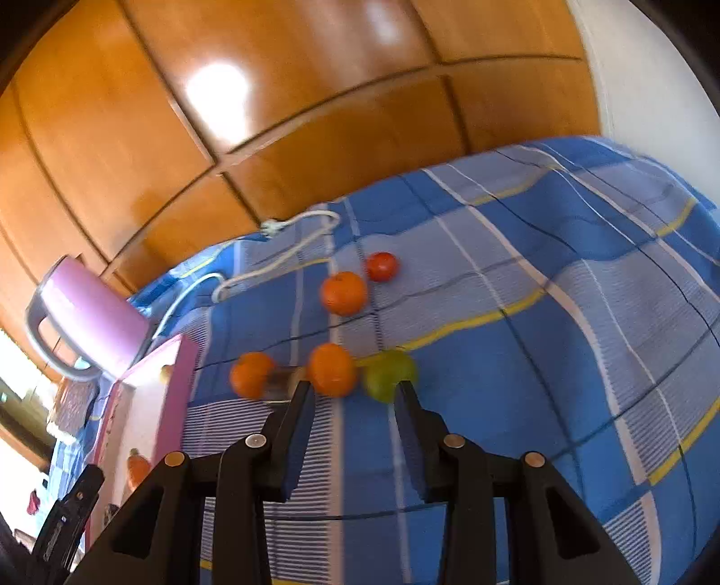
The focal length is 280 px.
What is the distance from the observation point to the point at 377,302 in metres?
0.238

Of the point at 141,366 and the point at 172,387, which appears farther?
the point at 141,366

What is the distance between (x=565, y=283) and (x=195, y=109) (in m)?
0.523

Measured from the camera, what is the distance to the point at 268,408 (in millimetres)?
205

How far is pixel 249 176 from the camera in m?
0.397

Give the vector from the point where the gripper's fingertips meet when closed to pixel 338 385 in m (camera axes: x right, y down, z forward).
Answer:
(-0.011, 0.010, 0.046)

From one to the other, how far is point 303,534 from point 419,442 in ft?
0.365

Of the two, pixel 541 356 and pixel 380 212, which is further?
pixel 380 212

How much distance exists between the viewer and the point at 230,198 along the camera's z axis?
0.416m

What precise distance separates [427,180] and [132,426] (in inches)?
20.91

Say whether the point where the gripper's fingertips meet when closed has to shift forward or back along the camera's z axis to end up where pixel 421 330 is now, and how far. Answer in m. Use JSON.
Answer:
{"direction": "forward", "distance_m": 0.069}

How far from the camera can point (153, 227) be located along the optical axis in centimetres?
42.2

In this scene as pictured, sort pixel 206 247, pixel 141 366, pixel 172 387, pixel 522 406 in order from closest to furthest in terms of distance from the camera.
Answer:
1. pixel 522 406
2. pixel 172 387
3. pixel 141 366
4. pixel 206 247

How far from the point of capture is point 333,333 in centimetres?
23.7

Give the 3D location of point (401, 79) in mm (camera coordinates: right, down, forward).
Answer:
(73, -358, 307)

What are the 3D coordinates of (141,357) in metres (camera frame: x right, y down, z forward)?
(-0.365, 0.075, 0.370)

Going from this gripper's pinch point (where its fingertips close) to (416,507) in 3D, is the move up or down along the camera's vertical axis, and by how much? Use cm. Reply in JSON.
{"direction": "down", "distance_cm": 6.3}

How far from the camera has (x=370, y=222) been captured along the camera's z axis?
0.329 metres

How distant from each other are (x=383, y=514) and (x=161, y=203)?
559 mm

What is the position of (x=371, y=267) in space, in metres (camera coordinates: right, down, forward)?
(0.015, -0.042, 0.245)

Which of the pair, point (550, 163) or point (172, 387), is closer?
point (172, 387)

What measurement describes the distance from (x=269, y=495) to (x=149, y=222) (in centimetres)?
56.4

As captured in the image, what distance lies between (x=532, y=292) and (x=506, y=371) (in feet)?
0.224

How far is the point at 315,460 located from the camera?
0.159m

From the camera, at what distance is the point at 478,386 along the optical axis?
0.493ft

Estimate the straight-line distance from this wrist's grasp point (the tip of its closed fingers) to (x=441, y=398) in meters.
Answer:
0.060

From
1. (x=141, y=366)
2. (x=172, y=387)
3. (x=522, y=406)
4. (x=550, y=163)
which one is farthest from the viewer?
(x=141, y=366)
